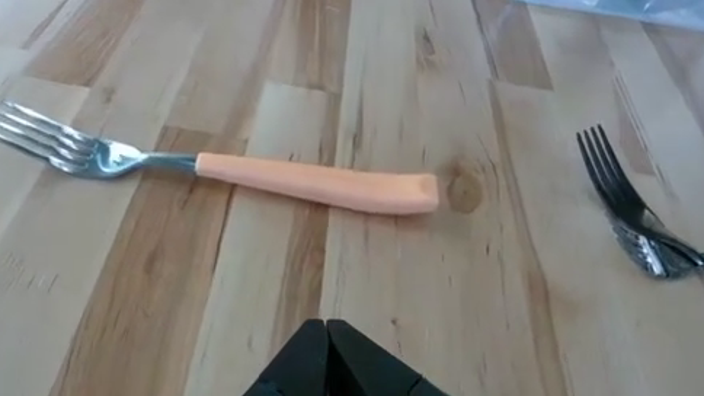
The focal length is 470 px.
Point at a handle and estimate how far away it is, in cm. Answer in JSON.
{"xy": [377, 192], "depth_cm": 21.5}
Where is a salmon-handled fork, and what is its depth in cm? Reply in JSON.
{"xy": [89, 156], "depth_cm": 22.0}
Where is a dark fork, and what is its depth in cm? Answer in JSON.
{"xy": [629, 211], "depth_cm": 23.5}
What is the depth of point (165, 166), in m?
0.221
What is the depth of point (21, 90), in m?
0.242
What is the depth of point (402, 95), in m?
0.273
